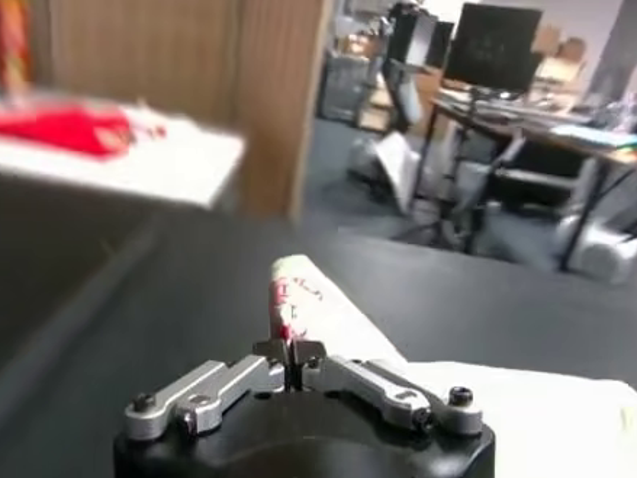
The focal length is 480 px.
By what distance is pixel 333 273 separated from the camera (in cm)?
49.8

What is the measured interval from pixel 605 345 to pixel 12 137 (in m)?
0.813

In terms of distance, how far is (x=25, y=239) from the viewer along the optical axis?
1.426 ft

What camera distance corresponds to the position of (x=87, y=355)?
31.1cm

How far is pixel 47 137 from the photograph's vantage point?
69.2 cm

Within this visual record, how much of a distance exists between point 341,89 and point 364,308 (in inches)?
241.03

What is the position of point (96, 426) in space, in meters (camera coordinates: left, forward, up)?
(0.127, 0.261, -0.107)

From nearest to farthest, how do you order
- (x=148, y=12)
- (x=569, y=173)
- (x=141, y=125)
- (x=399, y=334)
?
(x=399, y=334)
(x=141, y=125)
(x=148, y=12)
(x=569, y=173)

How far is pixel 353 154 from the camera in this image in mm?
4140

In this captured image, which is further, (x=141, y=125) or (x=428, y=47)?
(x=428, y=47)

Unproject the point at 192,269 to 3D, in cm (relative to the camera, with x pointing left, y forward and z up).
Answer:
(12.2, 45.0, -2.9)

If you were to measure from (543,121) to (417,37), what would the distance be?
2.926ft

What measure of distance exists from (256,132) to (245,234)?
0.692m

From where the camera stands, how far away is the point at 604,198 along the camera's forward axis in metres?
3.261

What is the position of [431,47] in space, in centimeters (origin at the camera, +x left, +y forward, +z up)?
(-67.8, 295.3, 116.1)

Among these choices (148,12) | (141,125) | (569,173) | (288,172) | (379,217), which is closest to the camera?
(141,125)

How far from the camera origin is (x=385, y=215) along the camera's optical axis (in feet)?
10.515

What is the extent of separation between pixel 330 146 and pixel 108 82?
12.279ft

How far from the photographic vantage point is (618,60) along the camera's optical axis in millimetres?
7295

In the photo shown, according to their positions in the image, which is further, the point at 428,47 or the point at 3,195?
the point at 428,47

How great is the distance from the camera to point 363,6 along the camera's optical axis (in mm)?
7098

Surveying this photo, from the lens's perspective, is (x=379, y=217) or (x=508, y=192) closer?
(x=379, y=217)

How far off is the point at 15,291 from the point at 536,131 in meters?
2.103
